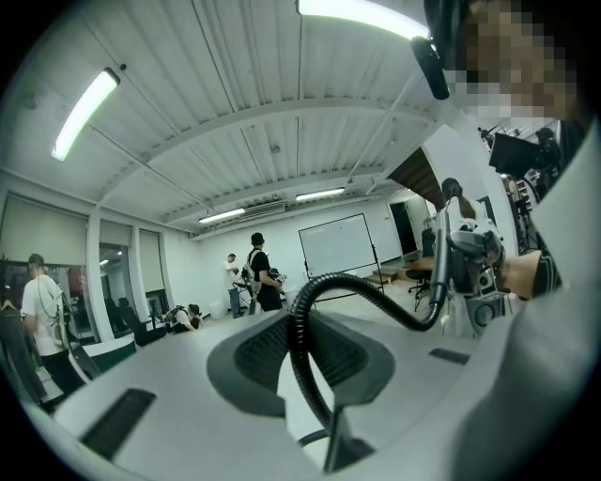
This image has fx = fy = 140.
(1) What is the distance between the camera and the point at (262,142)?
Solution: 1.67 m
(2) What distance is there between the point at (403,221) and the point at (400,176)?
Solution: 2.22 m
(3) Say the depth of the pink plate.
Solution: can't see any pink plate
